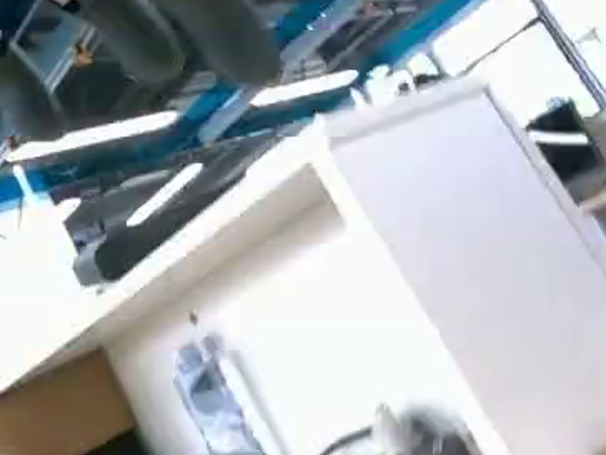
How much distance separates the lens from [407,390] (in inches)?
24.60

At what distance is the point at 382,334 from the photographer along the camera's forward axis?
63.0 centimetres

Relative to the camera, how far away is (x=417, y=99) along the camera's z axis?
48.3 centimetres

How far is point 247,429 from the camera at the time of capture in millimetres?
772
